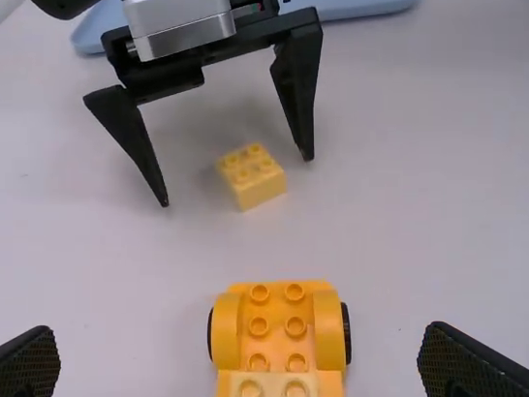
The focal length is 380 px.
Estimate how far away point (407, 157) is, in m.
0.246
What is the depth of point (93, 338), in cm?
20.2
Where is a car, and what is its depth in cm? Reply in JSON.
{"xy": [280, 328], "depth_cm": 16.7}
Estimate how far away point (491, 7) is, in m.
0.345
